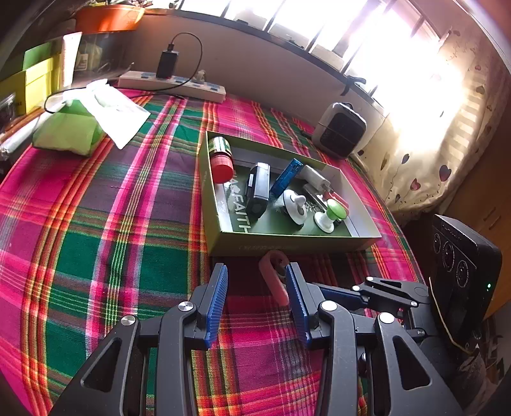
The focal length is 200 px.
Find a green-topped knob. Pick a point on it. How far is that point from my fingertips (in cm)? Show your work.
Where the fingertips would meet: pixel (254, 269), depth ≈ 13.1 cm
Green-topped knob: pixel (331, 214), depth ≈ 23.4 cm
Ahead = object depth - fingertip depth = 23.4 - 13.1 = 10.3 cm
Right of the fingertips ≈ 9.5 cm
Down from the fingertips ≈ -3.8 cm
Straight-line distance = √(ahead² + right² + down²) = √(10.3² + 9.5² + (-3.8)²) = 14.5 cm
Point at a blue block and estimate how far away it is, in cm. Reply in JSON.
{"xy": [286, 178], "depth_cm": 24.1}
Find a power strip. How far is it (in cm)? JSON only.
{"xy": [174, 83], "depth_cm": 32.5}
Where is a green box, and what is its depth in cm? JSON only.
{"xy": [287, 245], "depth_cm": 17.2}
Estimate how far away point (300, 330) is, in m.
0.08
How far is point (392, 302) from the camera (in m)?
0.14
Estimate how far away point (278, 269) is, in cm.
17.0
